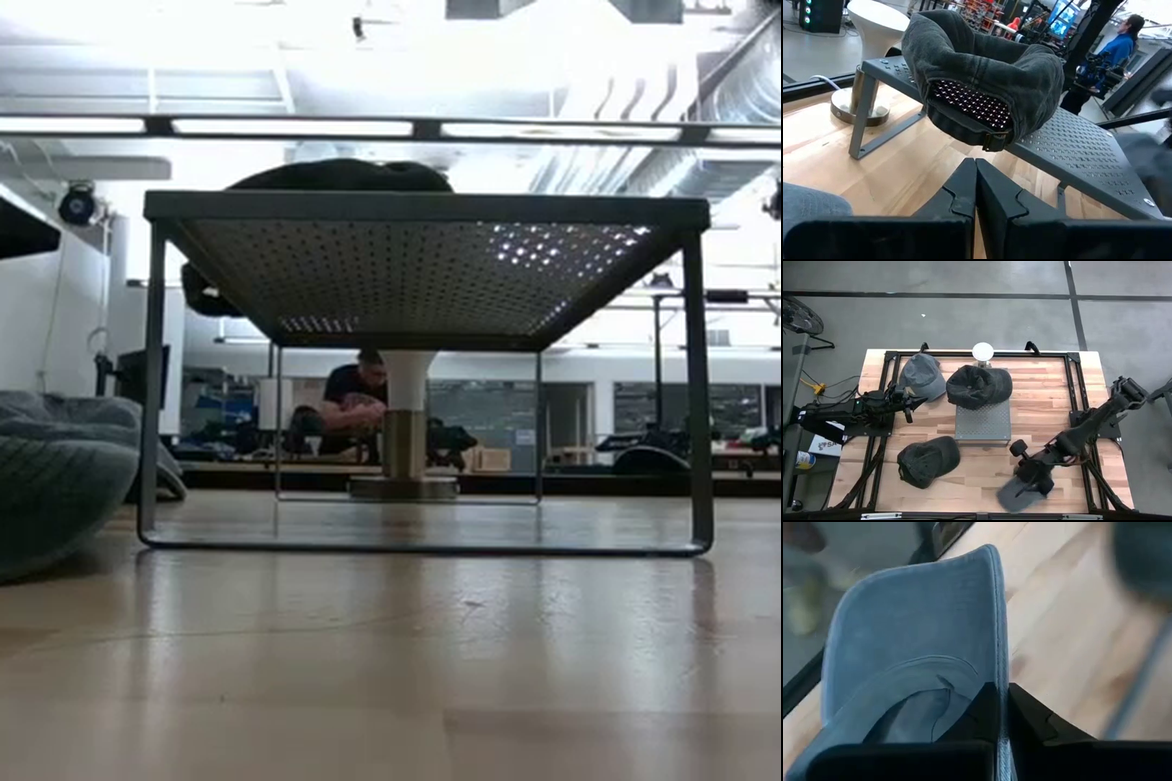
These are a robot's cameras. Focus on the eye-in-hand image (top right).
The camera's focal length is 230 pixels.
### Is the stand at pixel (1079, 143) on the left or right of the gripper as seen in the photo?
The stand at pixel (1079, 143) is positioned to the gripper's right.

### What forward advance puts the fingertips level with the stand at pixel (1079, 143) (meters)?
Along the gripper's pointing direction, the stand at pixel (1079, 143) lies ahead of the fingertips by 0.166 m.

